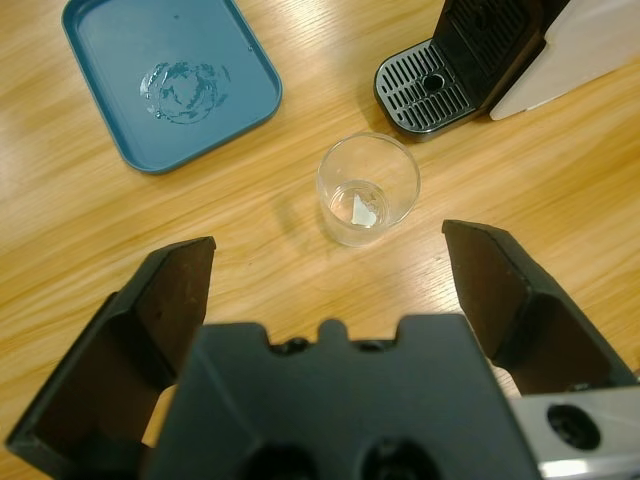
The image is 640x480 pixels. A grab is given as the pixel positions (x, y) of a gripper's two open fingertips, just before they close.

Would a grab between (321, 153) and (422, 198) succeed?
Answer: Yes

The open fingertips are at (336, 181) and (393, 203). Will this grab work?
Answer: No

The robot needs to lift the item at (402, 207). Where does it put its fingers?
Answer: [[311, 172], [418, 212]]

